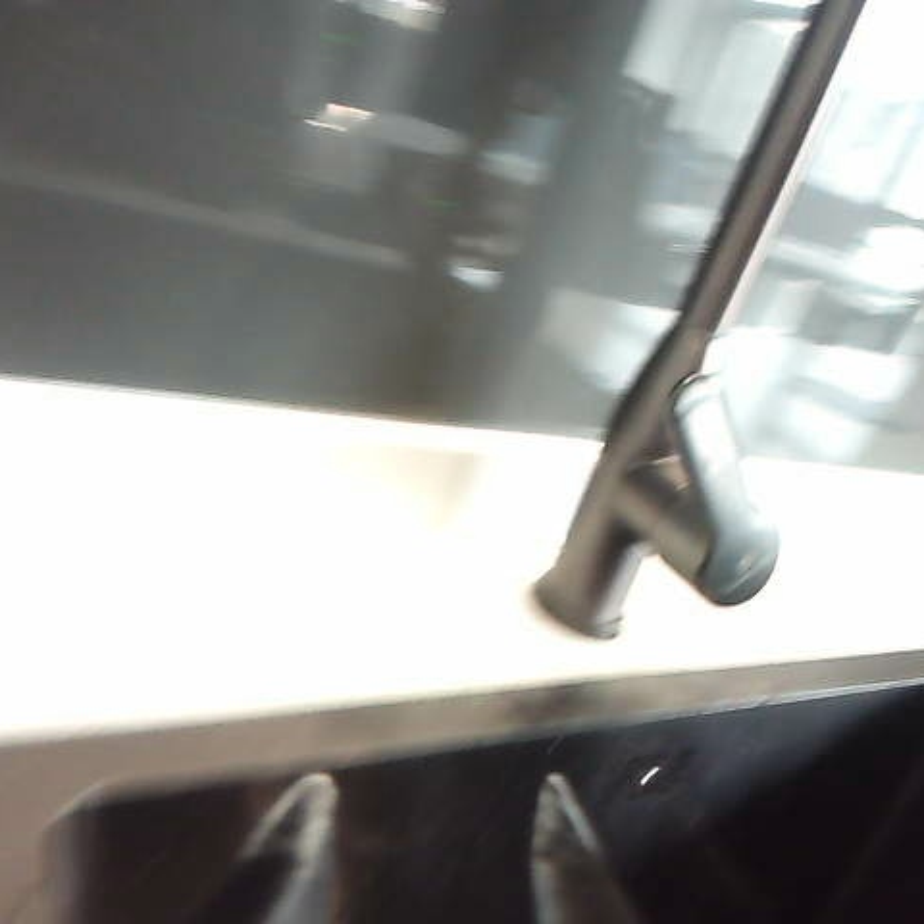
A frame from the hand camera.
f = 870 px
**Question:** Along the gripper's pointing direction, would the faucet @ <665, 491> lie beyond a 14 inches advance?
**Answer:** No.

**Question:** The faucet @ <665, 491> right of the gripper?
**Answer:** Yes.

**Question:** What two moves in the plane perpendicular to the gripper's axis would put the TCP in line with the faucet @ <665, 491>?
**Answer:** 2.5 inches right and 3.8 inches down.

